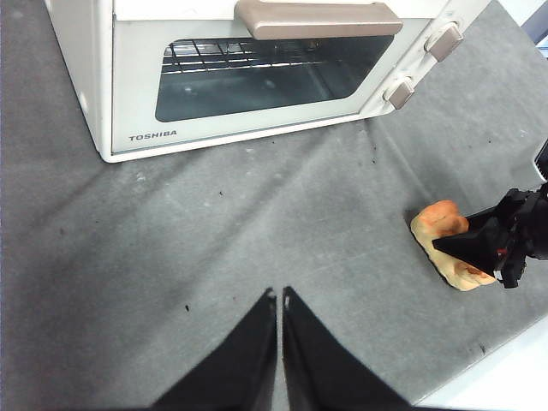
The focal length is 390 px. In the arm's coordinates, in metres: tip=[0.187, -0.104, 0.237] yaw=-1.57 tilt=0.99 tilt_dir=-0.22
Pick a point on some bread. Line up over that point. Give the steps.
Bread: at (441, 227)
Where the gripper would land: (192, 391)
Offset right in the image ≈ 0.253 m
Offset up in the image ≈ 0.174 m
Image right, in the arm's axes = (cos(yaw), sin(yaw)) = (cos(-1.57), sin(-1.57)) = (0.001, -1.000)
Image up, in the arm's axes = (-sin(yaw), cos(yaw)) = (1.000, 0.001)
Move = offset right * image right + offset up * image up = 0.253 * (0.001, -1.000) + 0.174 * (1.000, 0.001) = (0.174, -0.253) m
New position = tip + move = (0.187, -0.104) + (0.174, -0.253) = (0.361, -0.357) m
Length of the move = sqrt(0.174^2 + (-0.253)^2) = 0.307 m
Already lined up (within 0.02 m)? 0.307 >= 0.02, so no
